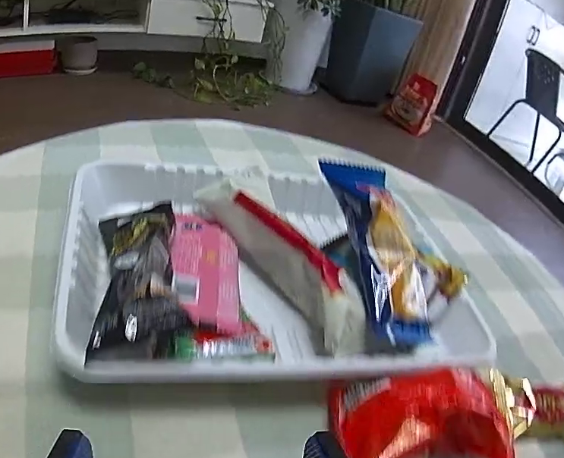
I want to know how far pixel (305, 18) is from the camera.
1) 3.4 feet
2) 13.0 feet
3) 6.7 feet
3
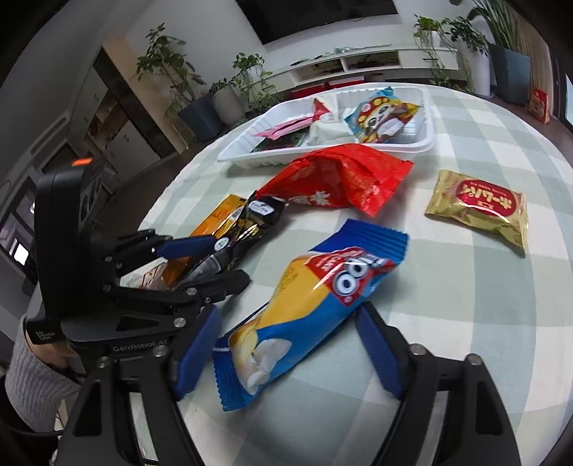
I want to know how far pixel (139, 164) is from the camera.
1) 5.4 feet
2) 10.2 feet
2
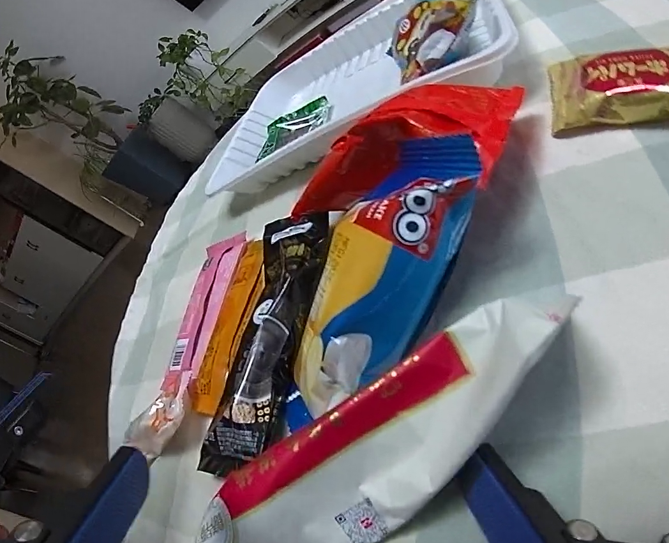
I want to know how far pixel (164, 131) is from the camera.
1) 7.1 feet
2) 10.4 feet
1
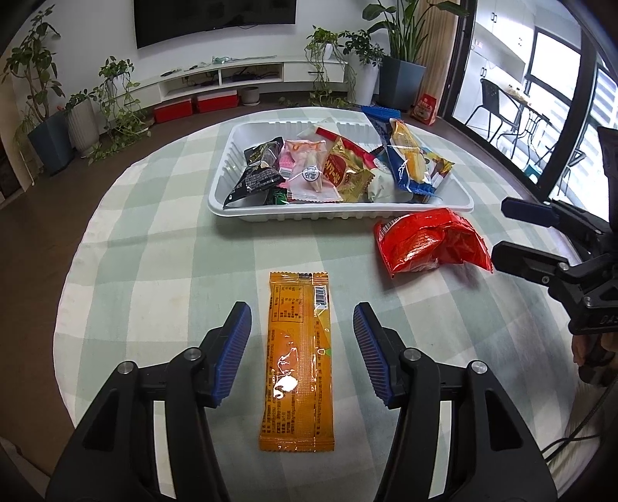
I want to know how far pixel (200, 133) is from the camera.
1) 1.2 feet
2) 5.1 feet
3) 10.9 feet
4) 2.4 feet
1
